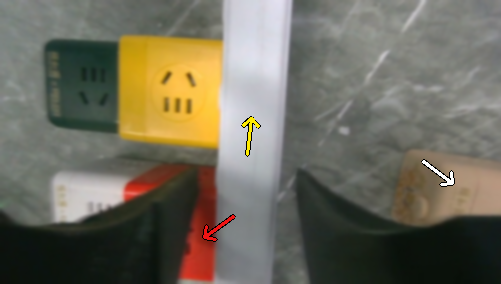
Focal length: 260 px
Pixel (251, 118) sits 43 mm from the gripper's fingertips.
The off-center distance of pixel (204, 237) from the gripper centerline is 24 mm left.
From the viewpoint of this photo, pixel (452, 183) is 128 mm away.
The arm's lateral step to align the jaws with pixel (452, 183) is 105 mm right.
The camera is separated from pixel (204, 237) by 148 mm.
